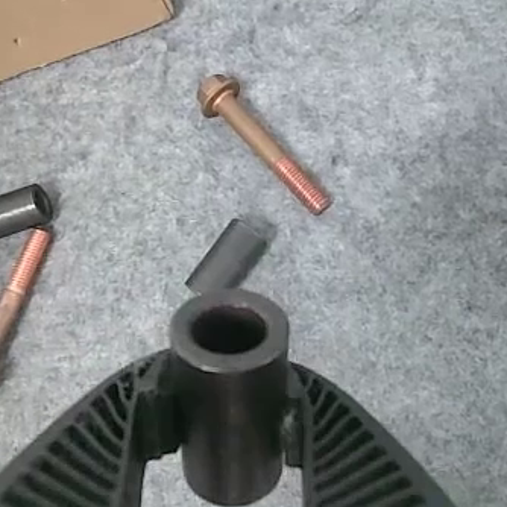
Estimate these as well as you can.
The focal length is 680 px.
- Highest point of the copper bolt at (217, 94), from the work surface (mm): 16
